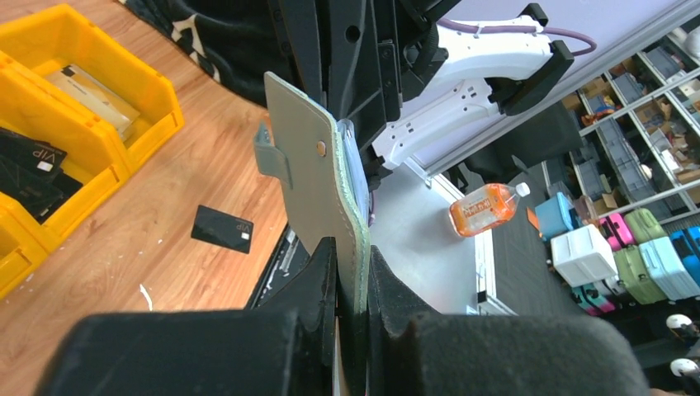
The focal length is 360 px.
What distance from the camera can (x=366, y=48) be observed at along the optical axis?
0.208 m

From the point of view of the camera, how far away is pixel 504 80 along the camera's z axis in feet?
1.612

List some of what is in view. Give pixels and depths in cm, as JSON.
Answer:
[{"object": "card holder", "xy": [309, 165], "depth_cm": 13.9}]

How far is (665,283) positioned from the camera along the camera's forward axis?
3.187 metres

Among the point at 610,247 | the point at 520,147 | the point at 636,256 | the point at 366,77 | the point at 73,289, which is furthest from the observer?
the point at 610,247

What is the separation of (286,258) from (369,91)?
39.5cm

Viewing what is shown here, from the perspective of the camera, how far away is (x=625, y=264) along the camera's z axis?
11.408ft

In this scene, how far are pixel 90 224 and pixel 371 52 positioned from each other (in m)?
0.384

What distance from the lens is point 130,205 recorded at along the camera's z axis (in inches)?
17.38

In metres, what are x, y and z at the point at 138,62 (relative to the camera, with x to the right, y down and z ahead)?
(-0.279, -0.178, 0.451)

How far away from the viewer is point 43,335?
33.7 centimetres

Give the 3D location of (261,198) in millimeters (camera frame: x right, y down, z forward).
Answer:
(-154, -5, 579)

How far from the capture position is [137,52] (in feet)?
1.789

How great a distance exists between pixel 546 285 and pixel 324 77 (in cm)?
378.9

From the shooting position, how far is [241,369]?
0.114ft

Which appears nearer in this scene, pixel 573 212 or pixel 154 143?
pixel 154 143

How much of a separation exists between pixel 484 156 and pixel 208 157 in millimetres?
2239

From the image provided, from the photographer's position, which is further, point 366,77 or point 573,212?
point 573,212
